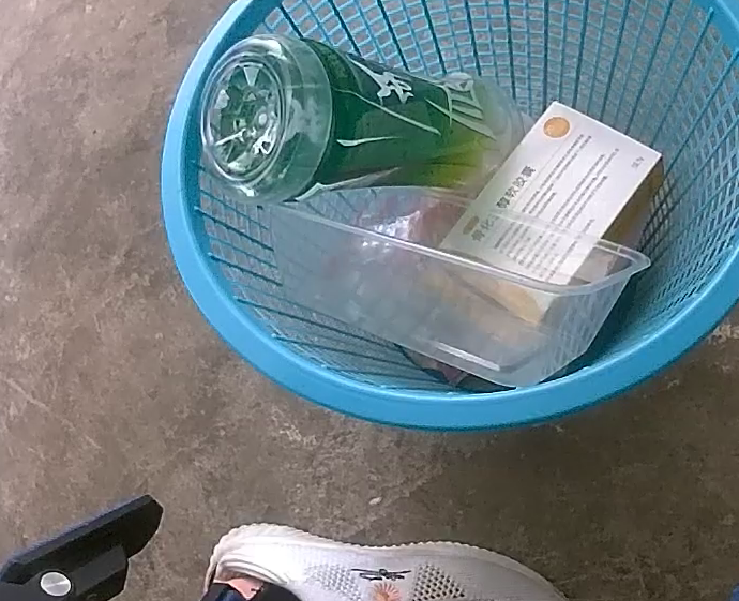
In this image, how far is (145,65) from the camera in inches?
22.27

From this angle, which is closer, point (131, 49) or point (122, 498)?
point (122, 498)

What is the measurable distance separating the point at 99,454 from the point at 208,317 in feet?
0.980

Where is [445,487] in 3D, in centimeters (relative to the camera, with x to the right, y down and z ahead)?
(4.6, 11.7, 40.3)

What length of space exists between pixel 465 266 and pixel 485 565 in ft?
0.607

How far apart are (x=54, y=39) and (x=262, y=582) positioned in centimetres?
58.7

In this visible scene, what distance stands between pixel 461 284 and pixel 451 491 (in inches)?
6.55

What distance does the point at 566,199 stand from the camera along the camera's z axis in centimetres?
31.5

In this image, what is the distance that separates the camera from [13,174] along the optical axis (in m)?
0.577

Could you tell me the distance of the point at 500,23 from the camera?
0.334m

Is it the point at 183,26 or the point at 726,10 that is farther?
the point at 183,26

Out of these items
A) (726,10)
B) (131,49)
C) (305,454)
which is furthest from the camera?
(131,49)

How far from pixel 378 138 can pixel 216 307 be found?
9.1 centimetres

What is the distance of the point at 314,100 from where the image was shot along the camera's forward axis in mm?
238

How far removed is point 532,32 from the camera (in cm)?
33.2

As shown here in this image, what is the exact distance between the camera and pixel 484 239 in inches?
12.90

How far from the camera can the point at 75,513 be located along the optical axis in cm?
46.6

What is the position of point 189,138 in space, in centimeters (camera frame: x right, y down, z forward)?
(-7.7, -6.9, 26.7)

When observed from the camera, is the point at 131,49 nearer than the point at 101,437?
No

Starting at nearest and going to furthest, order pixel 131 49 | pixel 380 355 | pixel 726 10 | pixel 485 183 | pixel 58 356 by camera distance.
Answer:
pixel 726 10 < pixel 380 355 < pixel 485 183 < pixel 58 356 < pixel 131 49

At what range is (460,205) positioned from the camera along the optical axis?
0.335 m

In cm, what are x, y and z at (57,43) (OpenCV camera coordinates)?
(-33.8, -28.1, 61.2)

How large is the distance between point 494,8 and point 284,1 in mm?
110
